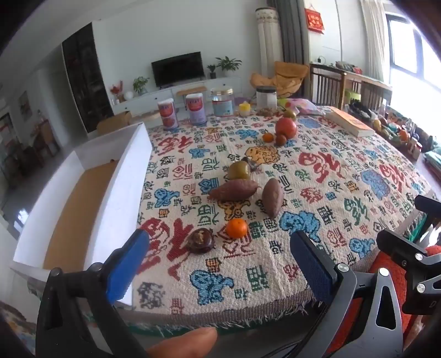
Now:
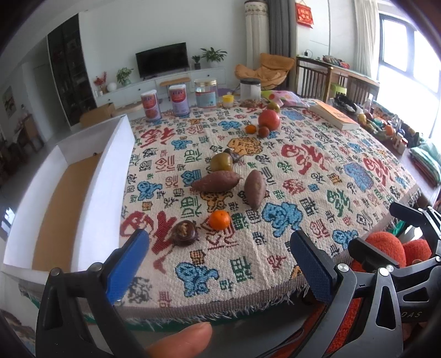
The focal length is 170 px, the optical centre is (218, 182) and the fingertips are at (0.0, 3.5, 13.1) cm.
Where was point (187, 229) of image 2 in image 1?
[204, 237]
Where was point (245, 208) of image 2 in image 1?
[262, 217]
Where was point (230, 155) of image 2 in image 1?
[247, 164]
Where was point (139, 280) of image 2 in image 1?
[153, 286]
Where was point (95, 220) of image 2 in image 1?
[109, 225]
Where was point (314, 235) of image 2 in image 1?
[332, 244]
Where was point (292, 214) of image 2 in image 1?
[310, 222]
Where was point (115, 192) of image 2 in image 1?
[131, 199]
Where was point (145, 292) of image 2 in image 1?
[158, 299]
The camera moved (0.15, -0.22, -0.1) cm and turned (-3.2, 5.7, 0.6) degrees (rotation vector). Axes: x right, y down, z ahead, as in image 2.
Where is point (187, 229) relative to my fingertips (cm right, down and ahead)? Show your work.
In image 1: (204, 237)
Lens distortion: small
With the camera's turn undone = (204, 237) rotated by (3.2, -5.7, -0.6) degrees = (188, 228)
Disparity in x = 188 − 187 = 1 px, too small to triangulate
Depth by eye ≈ 25.1 cm
Right of the camera ≈ -4.7 cm
Down from the camera ≈ 7.2 cm
Offset = (right, down, depth) − fingertips = (-4.7, 7.2, 25.1) − (0.0, 3.5, 13.1) = (-4.7, 3.7, 12.0) cm
Would the fingertips close on that exact spot? no
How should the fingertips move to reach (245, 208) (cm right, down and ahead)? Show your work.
In image 1: (262, 217)
Lens distortion: small
With the camera's turn undone = (262, 217) rotated by (3.2, -5.7, -0.6) degrees = (244, 206)
Disparity in y = 206 − 208 = -2 px, too small to triangulate
Depth by eye ≈ 29.6 cm
Right of the camera = (x − centre x) × depth ÷ focal length = (245 − 218) × 29.6 ÷ 170 = 4.7 cm
Down from the camera = (y − centre y) × depth ÷ focal length = (208 − 182) × 29.6 ÷ 170 = 4.5 cm
Offset = (right, down, depth) − fingertips = (4.7, 4.5, 29.6) − (0.0, 3.5, 13.1) = (4.7, 1.0, 16.5) cm
Would the fingertips close on that exact spot? no
